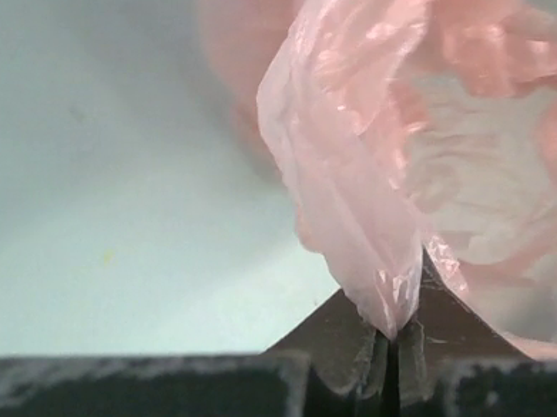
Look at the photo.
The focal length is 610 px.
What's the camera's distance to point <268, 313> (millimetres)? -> Somewhere near 347mm.
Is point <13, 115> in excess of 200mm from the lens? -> yes
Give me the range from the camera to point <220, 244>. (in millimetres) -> I'd say 345mm.
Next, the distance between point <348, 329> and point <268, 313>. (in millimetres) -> approx 261mm
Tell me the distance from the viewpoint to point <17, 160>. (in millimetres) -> Estimated at 322mm.
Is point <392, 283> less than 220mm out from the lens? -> yes
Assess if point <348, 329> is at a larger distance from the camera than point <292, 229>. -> no
